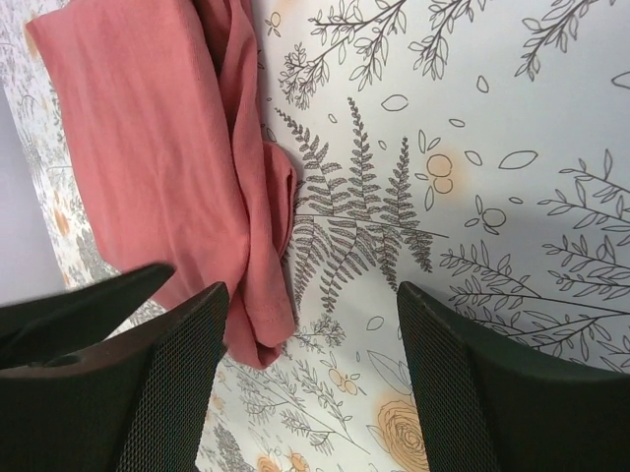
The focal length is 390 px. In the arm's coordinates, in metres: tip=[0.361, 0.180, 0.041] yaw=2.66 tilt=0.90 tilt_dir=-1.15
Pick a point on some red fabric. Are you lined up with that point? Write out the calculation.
Red fabric: at (182, 184)
Spot straight below the gripper: (358, 268)
Error right in the picture ≈ -0.103 m
Error up in the picture ≈ 0.025 m
Picture right, in the arm's axes = (cos(yaw), sin(yaw)) = (cos(2.66), sin(2.66)) = (-0.886, 0.463)
Picture up, in the arm's axes = (-sin(yaw), cos(yaw)) = (-0.463, -0.886)
Move = error right × picture right + error up × picture up = -0.103 × (-0.886, 0.463) + 0.025 × (-0.463, -0.886) = (0.080, -0.070) m
Target = tip + move = (0.361, 0.180) + (0.080, -0.070) = (0.441, 0.110) m
Distance to move = √(0.080² + (-0.070)²) = 0.106 m
Lined up (within 0.02 m)? 0.106 ≥ 0.02, so no
